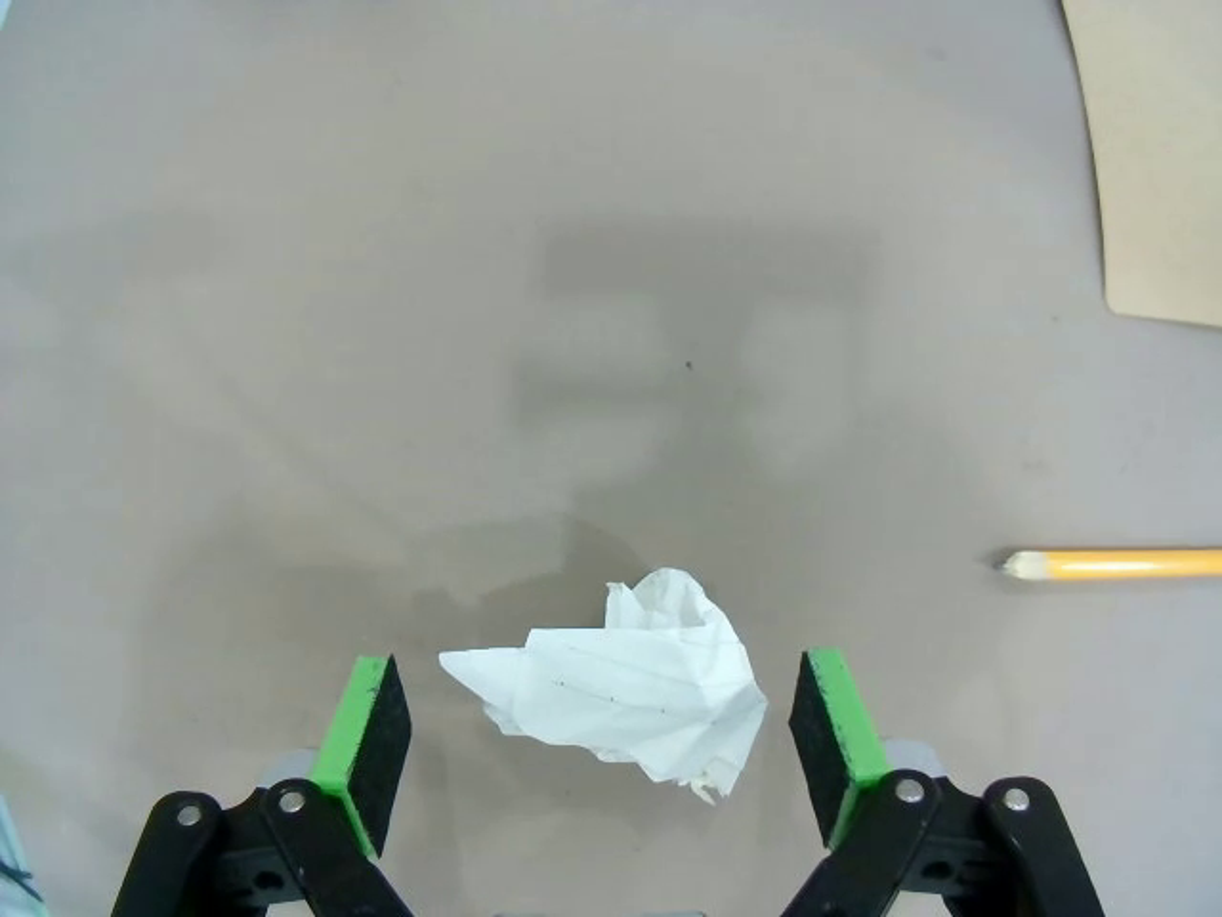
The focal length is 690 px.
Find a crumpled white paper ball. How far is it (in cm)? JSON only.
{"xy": [623, 688], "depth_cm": 12.3}
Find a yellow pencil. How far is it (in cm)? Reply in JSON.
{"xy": [1117, 564], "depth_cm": 15.4}
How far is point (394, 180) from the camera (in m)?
0.16
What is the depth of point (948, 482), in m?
0.16
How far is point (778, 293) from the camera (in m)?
0.15
